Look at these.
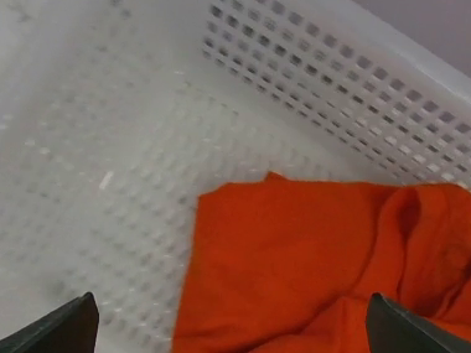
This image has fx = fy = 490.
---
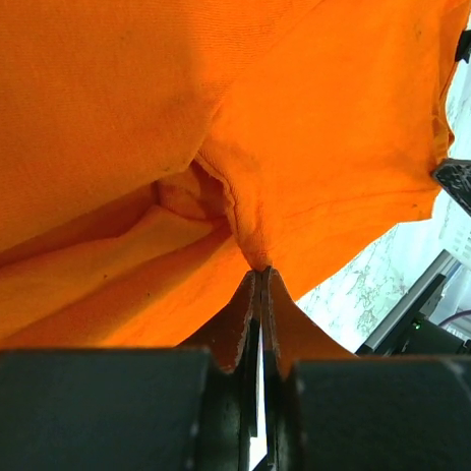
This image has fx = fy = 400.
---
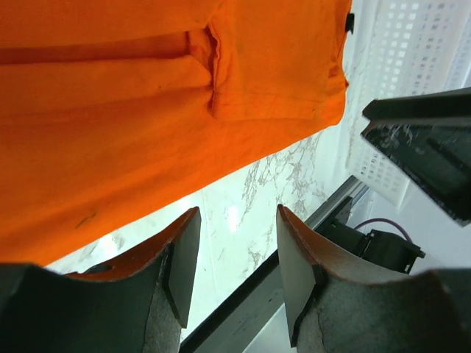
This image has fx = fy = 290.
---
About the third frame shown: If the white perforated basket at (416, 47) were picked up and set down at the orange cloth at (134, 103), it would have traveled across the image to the left.
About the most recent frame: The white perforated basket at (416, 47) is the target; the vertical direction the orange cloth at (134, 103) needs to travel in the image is up.
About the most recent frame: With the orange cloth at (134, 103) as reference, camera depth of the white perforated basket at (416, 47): farther.
